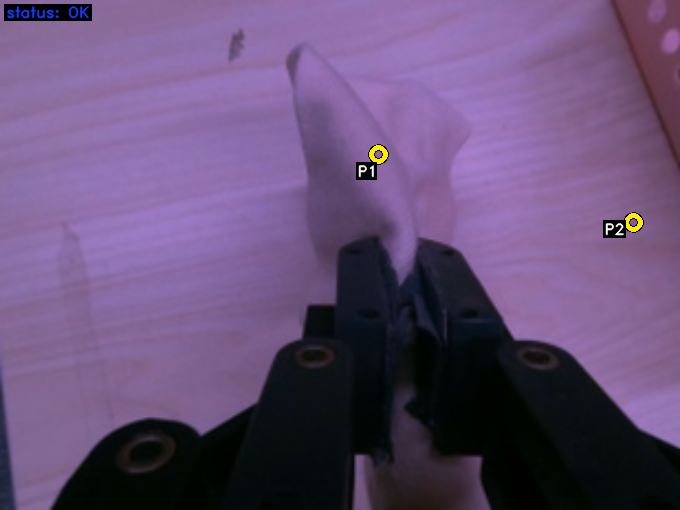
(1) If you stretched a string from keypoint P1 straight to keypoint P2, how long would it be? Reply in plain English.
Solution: The distance from keypoint P1 to keypoint P2 is 145 millimetres.
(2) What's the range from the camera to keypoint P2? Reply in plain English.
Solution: Along the camera's viewing axis, keypoint P2 is 202 millimetres out.
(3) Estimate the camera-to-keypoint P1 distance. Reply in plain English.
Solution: The estimated depth of keypoint P1 from the camera is 113 millimetres.
